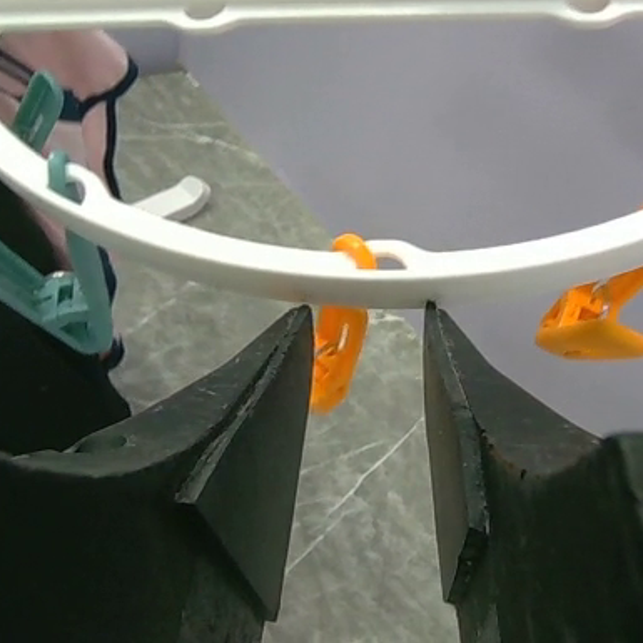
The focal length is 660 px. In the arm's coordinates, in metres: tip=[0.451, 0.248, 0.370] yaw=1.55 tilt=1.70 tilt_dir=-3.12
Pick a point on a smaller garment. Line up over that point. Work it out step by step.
Smaller garment: at (5, 386)
Spot straight below the gripper: (365, 323)
Error right in the picture ≈ -0.120 m
Error up in the picture ≈ 0.062 m, after correcting for the viewing angle (in raw pixels, the point is below the landing spot)
Picture right, in the arm's axes = (cos(yaw), sin(yaw)) = (cos(1.55), sin(1.55)) = (0.021, 1.000)
Picture up, in the arm's axes = (-sin(yaw), cos(yaw)) = (-1.000, 0.021)
Move = error right × picture right + error up × picture up = -0.120 × (0.021, 1.000) + 0.062 × (-1.000, 0.021) = (-0.065, -0.119) m
Goal = tip + move = (0.451, 0.248) + (-0.065, -0.119) = (0.386, 0.129) m
Distance to move = √((-0.065)² + (-0.119)²) = 0.136 m
Lined up to begin with (within 0.02 m)? 0.136 ≥ 0.02, so no
